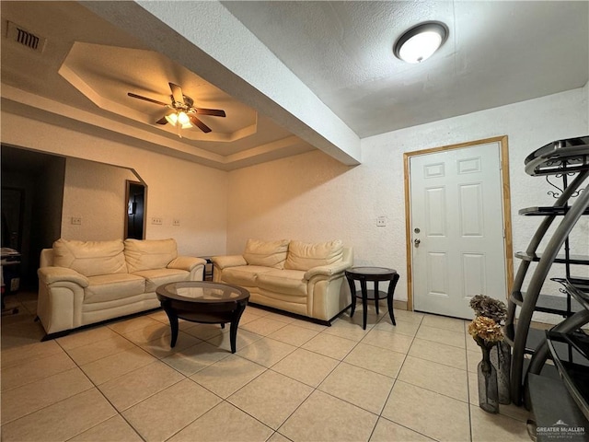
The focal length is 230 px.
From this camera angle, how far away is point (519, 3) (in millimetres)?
1427

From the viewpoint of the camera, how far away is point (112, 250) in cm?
303

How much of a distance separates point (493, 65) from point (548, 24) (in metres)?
0.39

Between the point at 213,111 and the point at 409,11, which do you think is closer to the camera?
the point at 409,11

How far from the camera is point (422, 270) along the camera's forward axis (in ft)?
9.65

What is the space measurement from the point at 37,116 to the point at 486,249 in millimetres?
5344

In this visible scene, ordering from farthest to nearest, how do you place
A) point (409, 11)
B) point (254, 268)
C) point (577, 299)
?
point (254, 268)
point (409, 11)
point (577, 299)

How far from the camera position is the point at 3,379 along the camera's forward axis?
155 centimetres

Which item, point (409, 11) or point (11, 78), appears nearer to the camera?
point (409, 11)

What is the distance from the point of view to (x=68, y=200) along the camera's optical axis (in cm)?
378

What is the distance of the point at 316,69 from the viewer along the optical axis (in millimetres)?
2008

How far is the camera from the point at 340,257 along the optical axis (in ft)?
10.6

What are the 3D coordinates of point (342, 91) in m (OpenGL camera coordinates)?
(0.48, 1.30, -2.31)

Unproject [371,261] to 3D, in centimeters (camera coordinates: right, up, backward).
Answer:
(108, -58, -325)

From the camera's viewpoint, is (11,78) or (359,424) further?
(11,78)

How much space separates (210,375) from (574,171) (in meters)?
2.49

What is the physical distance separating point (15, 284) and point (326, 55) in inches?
216

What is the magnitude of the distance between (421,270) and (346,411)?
2.14 m

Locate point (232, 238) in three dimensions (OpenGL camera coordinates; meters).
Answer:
(-1.33, -0.38, -4.95)

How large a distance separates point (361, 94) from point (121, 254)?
11.8 ft

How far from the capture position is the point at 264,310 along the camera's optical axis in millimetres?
3076

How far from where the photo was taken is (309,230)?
386 centimetres

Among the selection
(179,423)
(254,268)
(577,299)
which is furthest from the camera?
(254,268)
